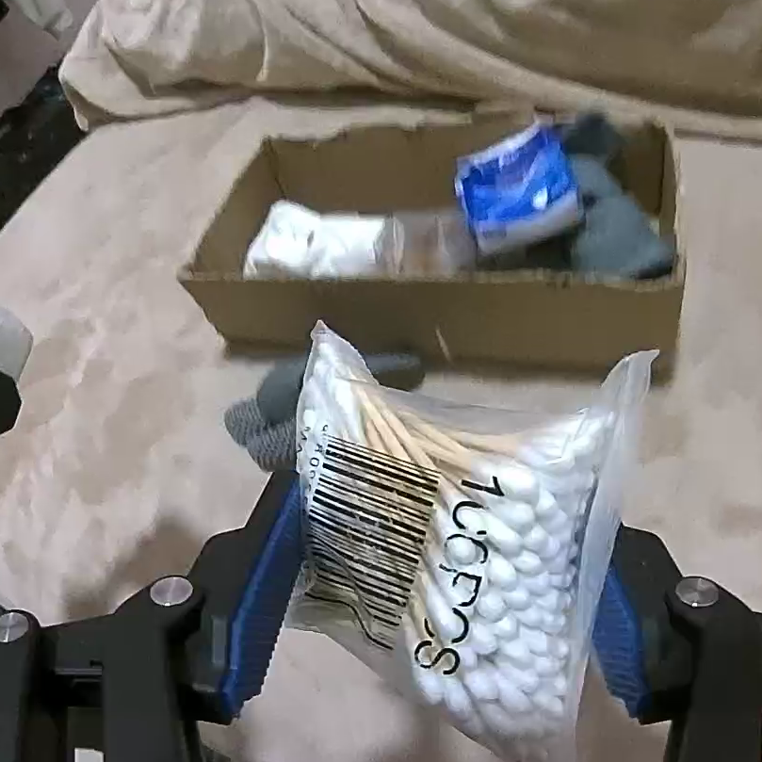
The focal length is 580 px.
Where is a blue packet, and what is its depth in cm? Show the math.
Location: (516, 188)
Edges: (463, 214), (570, 168)
Size in the image = √((570 − 463)² + (214 − 168)²) = 116 px
Real size ≈ 5.7 cm
Distance = focal length × real size / size in the image = 580 × 5.7 / 116 = 28.5 cm
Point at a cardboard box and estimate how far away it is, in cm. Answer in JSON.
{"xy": [559, 320], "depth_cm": 24.7}
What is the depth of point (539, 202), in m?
0.263
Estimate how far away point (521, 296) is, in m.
0.238
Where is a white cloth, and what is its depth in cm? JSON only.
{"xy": [35, 6], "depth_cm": 112.8}
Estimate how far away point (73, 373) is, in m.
0.360
